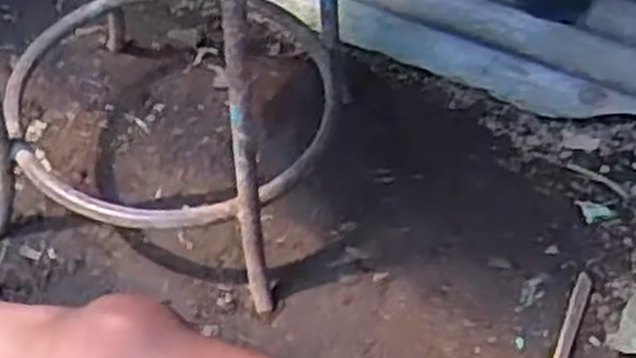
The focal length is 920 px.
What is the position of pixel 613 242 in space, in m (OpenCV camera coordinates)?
(0.267, 0.058, 0.847)

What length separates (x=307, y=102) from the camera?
0.937 metres

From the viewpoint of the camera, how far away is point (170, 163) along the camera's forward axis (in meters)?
0.911

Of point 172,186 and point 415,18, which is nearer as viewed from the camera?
point 172,186

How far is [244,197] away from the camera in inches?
28.41

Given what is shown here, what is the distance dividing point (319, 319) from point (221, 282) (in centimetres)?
9.3

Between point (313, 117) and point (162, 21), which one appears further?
point (162, 21)

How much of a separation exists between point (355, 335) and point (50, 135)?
37.7 cm

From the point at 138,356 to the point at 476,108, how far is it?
516 mm

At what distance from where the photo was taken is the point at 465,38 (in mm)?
995

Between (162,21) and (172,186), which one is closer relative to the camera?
(172,186)

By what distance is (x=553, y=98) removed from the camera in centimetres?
93.9

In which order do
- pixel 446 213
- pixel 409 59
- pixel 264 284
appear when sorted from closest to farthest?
pixel 264 284
pixel 446 213
pixel 409 59

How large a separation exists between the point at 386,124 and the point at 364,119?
23mm

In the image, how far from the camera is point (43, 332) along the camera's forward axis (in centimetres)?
60.8

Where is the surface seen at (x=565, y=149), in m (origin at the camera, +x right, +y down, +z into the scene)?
(0.245, -0.029, 0.926)

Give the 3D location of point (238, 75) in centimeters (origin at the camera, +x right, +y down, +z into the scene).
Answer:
(-5.5, -7.1, 63.4)

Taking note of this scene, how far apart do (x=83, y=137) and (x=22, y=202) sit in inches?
3.94

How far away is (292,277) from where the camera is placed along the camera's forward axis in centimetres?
82.1

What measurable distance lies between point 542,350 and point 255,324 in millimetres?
241

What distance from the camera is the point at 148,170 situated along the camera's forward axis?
0.901 meters

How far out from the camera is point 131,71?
0.980 meters

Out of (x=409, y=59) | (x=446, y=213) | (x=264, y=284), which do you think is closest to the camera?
(x=264, y=284)
